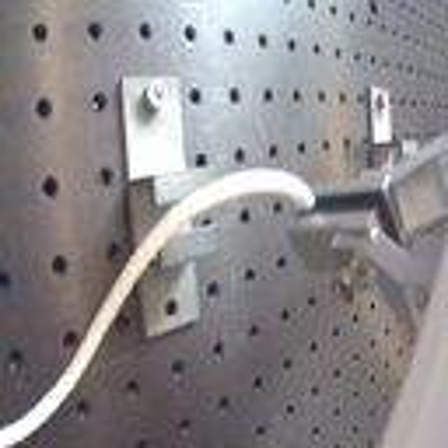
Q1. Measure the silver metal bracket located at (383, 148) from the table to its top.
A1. Approx. 1.6 centimetres.

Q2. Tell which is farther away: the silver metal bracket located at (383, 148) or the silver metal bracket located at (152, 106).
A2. The silver metal bracket located at (383, 148).

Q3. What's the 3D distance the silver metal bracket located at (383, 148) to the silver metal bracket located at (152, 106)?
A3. Approx. 18.7 centimetres.

